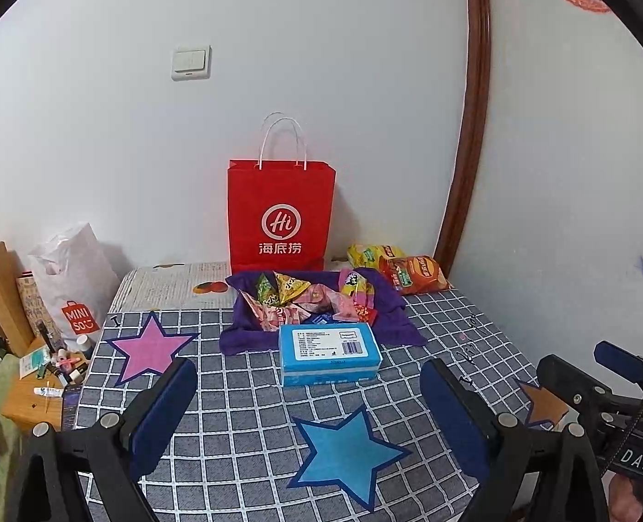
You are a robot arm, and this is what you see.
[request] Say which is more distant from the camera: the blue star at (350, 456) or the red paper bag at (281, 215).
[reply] the red paper bag
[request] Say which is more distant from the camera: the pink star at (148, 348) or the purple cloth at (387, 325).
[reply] the purple cloth
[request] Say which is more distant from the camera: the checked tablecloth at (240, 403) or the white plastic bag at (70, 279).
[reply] the white plastic bag
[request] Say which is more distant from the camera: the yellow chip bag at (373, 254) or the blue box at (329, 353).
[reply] the yellow chip bag
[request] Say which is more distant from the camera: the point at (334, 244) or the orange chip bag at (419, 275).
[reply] the point at (334, 244)
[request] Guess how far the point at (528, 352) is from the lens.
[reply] 24.1 inches
